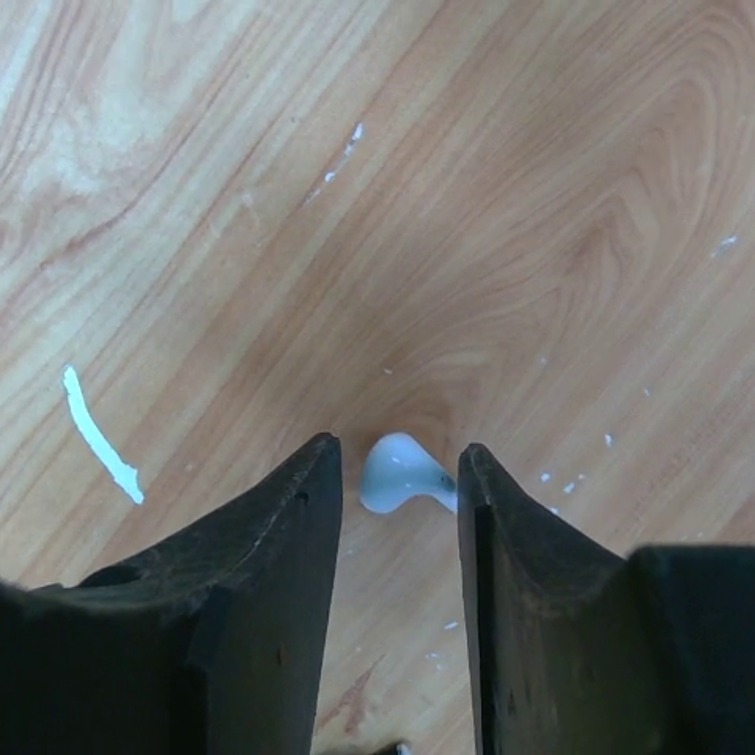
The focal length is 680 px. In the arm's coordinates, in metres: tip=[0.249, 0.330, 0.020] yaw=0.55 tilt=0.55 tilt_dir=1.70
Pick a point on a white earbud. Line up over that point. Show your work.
White earbud: at (400, 472)
Where the gripper would land: (393, 447)
Gap right in the image ≈ 0.000 m
Gap up in the image ≈ -0.005 m
Image right, in the arm's axes = (cos(yaw), sin(yaw)) = (cos(0.55), sin(0.55)) = (0.853, 0.523)
Image up, in the arm's axes = (-sin(yaw), cos(yaw)) = (-0.523, 0.853)
Move = gap right × image right + gap up × image up = 0.000 × (0.853, 0.523) + (-0.005) × (-0.523, 0.853) = (0.003, -0.004) m
Target = tip + move = (0.249, 0.330) + (0.003, -0.004) = (0.252, 0.326) m
Distance to move = √(0.003² + (-0.004)²) = 0.005 m
Lined up before moving (within 0.02 m)? 0.005 < 0.02, so yes
